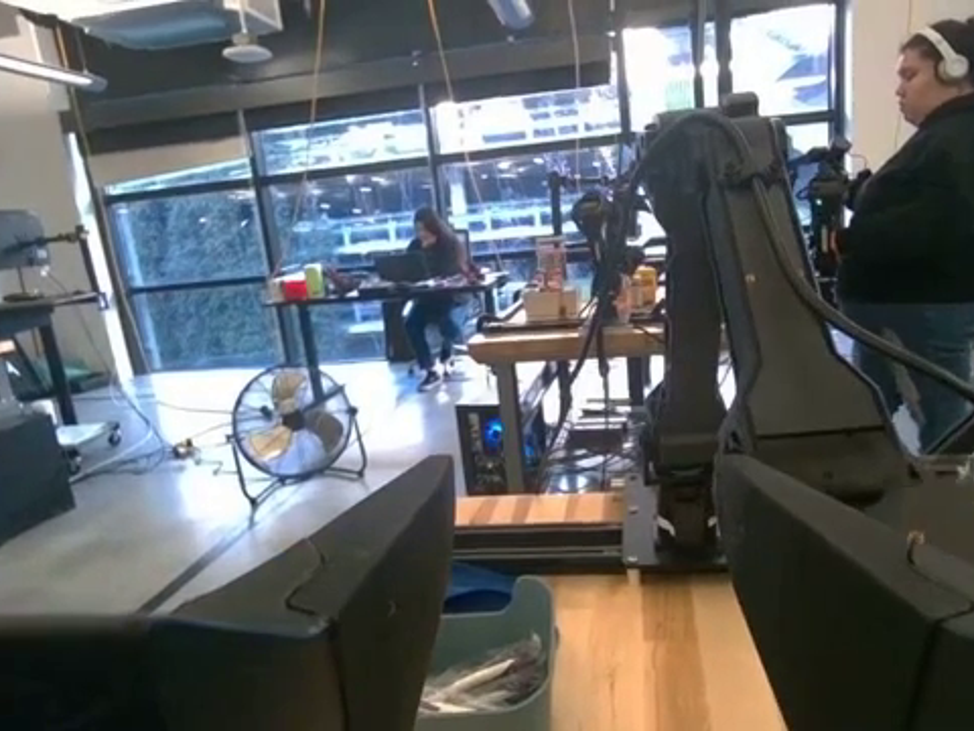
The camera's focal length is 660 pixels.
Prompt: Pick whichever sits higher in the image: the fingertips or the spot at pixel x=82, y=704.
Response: the fingertips

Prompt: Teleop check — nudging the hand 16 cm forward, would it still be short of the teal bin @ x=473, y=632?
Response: yes

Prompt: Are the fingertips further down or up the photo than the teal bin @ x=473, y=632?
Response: up

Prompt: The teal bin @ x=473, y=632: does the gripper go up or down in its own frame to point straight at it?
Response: down

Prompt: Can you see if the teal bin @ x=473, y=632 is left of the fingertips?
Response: yes

